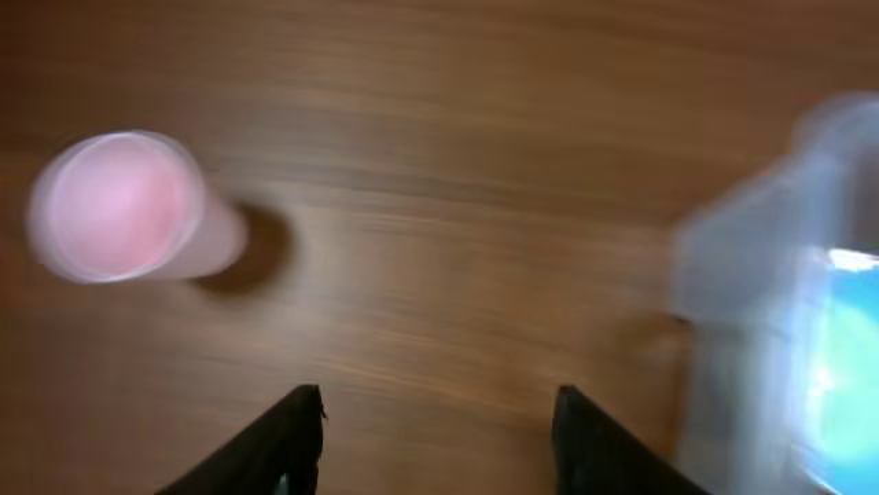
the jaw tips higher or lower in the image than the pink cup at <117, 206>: lower
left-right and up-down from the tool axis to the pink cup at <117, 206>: left 191mm; down 21mm
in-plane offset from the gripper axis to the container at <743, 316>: right 198mm; down 94mm
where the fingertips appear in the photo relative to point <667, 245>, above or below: below
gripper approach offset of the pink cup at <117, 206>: 174mm
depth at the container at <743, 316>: 288mm
